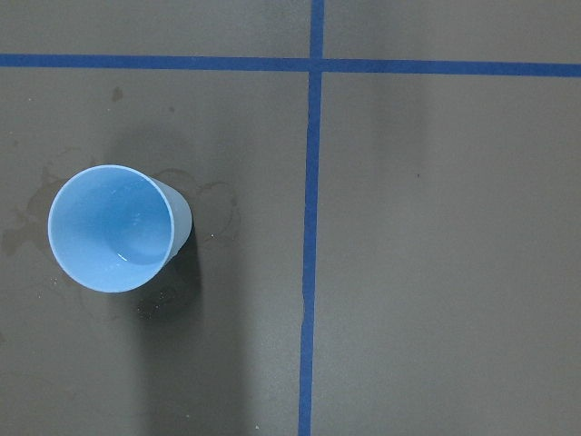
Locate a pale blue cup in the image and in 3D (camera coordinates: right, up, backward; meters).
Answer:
(114, 228), at (-0.135, -0.009, -0.322)

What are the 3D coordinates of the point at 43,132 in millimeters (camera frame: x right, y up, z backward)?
(-198, 67, -334)

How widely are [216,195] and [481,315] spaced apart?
0.764 feet

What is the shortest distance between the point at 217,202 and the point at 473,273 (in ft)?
0.695

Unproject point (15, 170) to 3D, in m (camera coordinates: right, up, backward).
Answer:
(-0.222, 0.037, -0.337)

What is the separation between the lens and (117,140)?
333 millimetres

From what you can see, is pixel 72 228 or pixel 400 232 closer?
pixel 72 228

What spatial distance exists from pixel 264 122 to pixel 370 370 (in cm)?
21.7

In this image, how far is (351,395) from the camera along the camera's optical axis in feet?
1.120

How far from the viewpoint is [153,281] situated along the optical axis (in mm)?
341

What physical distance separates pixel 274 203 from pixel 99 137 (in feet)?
0.490

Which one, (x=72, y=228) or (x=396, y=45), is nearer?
(x=72, y=228)

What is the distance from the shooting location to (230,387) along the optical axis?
34.3cm

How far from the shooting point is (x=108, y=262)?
297 millimetres

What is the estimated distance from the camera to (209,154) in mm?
332

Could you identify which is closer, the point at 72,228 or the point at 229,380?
the point at 72,228

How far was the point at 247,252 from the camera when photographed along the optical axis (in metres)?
0.336

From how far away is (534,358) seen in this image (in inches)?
13.25
